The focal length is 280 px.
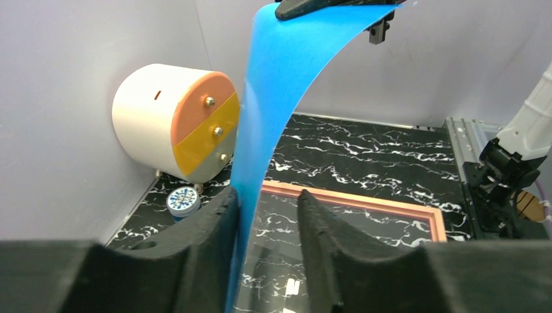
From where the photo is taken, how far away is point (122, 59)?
0.584m

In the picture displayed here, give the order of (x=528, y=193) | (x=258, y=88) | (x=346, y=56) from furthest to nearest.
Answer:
(x=346, y=56) → (x=528, y=193) → (x=258, y=88)

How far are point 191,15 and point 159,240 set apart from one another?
846mm

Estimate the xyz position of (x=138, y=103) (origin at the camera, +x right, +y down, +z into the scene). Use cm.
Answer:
(-25.6, -10.8, 54.2)

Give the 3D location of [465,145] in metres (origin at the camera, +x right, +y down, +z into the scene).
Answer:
(0.517, -0.037, 0.738)

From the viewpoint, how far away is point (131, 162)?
64.3 centimetres

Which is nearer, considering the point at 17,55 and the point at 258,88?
the point at 258,88

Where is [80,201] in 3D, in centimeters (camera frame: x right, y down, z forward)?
(-36.3, 8.1, 53.0)

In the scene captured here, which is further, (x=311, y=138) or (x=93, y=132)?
(x=311, y=138)

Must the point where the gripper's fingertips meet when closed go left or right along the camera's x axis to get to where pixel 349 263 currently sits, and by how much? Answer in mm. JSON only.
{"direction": "right", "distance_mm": 17}

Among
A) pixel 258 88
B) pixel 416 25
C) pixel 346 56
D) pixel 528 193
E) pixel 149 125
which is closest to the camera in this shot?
pixel 258 88

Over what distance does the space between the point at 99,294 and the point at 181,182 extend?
69.1 cm

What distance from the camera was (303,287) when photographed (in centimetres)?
49.0

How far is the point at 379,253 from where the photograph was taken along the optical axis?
0.065 metres

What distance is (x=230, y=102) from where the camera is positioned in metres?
0.638

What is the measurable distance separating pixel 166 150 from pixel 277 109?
0.452 meters

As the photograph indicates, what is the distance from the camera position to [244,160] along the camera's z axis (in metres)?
0.147

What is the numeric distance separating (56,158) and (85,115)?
93 mm

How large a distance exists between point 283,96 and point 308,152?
0.621m

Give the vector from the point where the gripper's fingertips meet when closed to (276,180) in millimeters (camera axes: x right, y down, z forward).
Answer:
(15, 35, 531)

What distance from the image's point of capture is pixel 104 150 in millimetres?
568

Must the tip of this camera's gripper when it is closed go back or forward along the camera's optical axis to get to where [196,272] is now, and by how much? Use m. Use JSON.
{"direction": "back", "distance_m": 0.081}

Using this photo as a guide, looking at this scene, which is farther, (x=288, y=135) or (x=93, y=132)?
(x=288, y=135)

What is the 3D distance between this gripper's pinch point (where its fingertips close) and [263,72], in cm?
6.8

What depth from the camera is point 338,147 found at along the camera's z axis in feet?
2.488

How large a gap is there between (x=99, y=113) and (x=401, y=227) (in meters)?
0.645

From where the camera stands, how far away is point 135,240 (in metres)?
0.580
